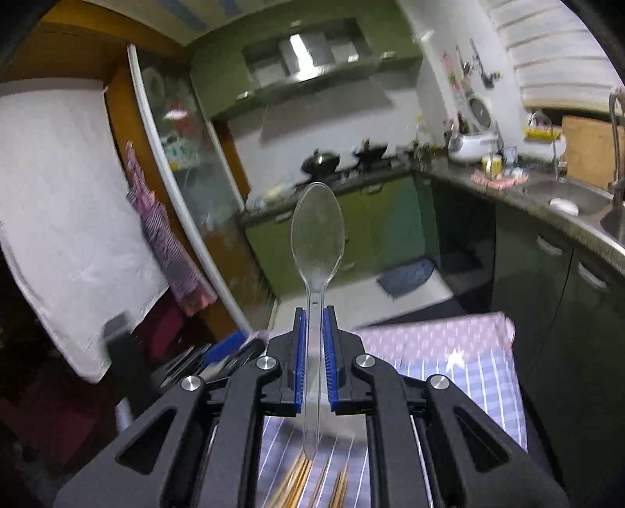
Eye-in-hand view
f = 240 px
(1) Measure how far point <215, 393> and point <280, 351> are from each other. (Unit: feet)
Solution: The 3D distance between point <215, 393> and point <280, 351> comes to 0.1 feet.
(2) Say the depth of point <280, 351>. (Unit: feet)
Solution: The z-distance from the camera to point <280, 351> is 0.3 feet.
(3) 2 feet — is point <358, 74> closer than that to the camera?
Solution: No.
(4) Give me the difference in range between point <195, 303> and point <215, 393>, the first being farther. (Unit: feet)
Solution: Point <195, 303> sits deeper in the scene than point <215, 393>, by 4.1 feet.
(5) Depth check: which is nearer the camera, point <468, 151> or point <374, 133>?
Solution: In this photo, of point <468, 151> and point <374, 133>, the one closer to the camera is point <468, 151>.
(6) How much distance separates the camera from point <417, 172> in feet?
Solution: Seen from the camera, point <417, 172> lies at a depth of 4.6 feet.
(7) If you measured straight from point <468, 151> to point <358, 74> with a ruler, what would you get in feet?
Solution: The Euclidean distance from point <468, 151> to point <358, 74> measures 3.6 feet.
